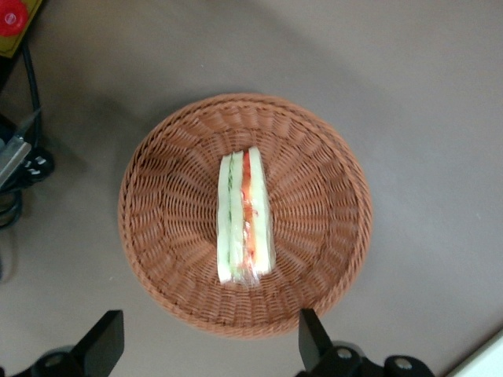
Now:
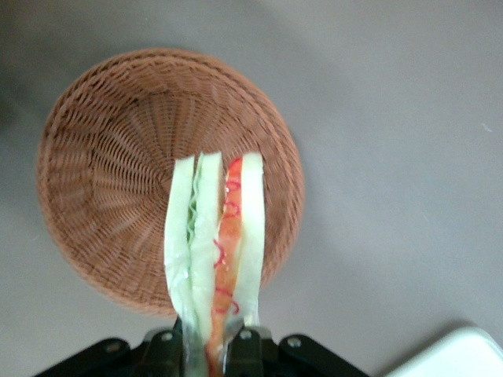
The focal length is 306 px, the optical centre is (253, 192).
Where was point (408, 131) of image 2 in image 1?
[454, 139]
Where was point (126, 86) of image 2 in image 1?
[195, 130]
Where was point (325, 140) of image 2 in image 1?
[378, 157]
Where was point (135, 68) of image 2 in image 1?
[205, 115]
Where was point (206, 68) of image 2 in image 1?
[272, 107]
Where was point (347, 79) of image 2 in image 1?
[394, 99]
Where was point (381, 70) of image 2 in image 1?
[424, 87]
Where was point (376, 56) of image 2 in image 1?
[418, 75]
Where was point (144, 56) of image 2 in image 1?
[213, 103]
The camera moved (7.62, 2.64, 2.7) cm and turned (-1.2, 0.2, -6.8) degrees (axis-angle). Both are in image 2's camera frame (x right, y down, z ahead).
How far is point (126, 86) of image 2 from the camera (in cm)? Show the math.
Match in image 1: (195, 130)
Lens distortion: small
Corrected for the turn = (195, 130) rotated by (1.2, -0.2, 6.8) degrees = (202, 117)
Disparity in x = 202 - 126 = 76 px
Pixels from centre = 202 - 253 = -51 px
Depth = (focal length * move right - pixels from centre * move ahead) / disparity = (306 * 7.62 - (-51) * 2.7) / 76 = (2331.72 - (-137.7)) / 76 = 2469.42 / 76 = 32.5 cm
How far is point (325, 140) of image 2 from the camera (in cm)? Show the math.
Match in image 1: (378, 157)
Lens distortion: small
Corrected for the turn = (378, 157) rotated by (1.2, -0.2, 6.8) degrees = (381, 166)
Disparity in x = 381 - 325 = 56 px
Pixels from centre = 381 - 253 = 128 px
Depth = (focal length * move right - pixels from centre * move ahead) / disparity = (306 * 7.62 - 128 * 2.7) / 56 = (2331.72 - 345.6) / 56 = 1986.12 / 56 = 35.5 cm
